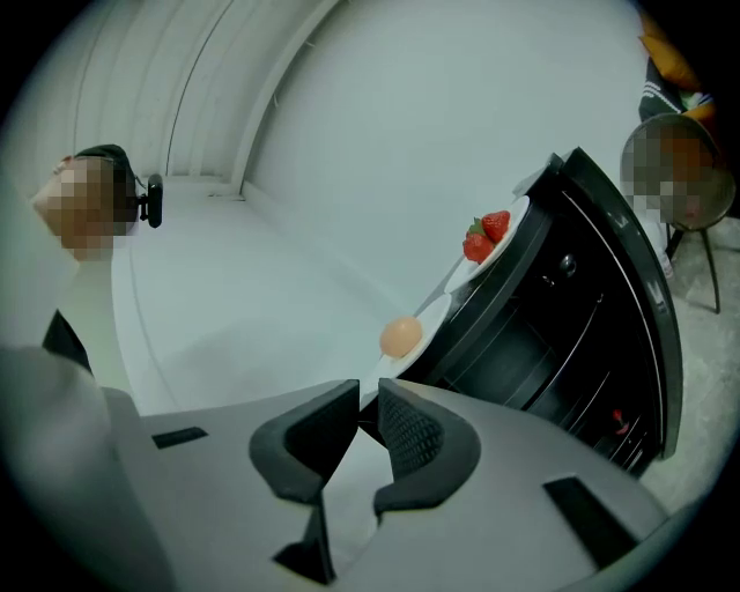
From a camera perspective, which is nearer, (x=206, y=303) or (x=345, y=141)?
(x=206, y=303)

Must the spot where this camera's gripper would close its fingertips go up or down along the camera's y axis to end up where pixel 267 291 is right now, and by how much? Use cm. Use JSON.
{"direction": "up", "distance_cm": 6.9}

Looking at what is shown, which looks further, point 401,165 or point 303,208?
point 303,208

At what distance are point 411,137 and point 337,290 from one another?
35.41 inches

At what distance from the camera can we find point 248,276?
740 millimetres

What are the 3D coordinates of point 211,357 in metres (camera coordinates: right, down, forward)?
(-0.494, 0.195, 0.418)

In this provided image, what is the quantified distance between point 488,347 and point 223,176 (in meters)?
2.024

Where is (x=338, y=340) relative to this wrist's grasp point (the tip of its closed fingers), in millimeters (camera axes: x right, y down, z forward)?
(-133, 148, 654)

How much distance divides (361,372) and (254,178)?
1.677 metres

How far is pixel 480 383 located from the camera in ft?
1.380

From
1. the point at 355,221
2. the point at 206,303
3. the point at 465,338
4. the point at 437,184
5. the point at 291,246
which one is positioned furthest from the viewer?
the point at 291,246

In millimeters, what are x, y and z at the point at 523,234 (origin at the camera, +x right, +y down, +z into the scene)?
(166, -66, 148)

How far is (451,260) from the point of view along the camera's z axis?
74.9 cm

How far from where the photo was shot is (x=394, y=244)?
84.6 centimetres

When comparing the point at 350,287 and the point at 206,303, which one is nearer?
the point at 206,303

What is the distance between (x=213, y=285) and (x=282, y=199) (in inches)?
31.96

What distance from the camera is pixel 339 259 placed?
1.010 metres

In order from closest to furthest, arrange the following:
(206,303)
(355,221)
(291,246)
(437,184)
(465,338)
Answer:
(465,338)
(206,303)
(437,184)
(355,221)
(291,246)

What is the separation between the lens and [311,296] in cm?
88.3

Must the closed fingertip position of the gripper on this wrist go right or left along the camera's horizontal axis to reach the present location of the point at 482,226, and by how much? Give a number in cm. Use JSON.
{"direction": "right", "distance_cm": 13.6}

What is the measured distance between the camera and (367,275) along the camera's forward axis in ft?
3.162

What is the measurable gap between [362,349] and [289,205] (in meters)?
1.056

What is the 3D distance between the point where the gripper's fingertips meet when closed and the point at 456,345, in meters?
0.107

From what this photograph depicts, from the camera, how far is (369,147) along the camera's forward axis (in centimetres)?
73.8

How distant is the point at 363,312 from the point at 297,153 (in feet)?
3.722

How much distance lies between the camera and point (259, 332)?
1.918ft

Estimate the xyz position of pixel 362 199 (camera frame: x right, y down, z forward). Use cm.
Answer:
(-3.7, -50.1, 84.6)
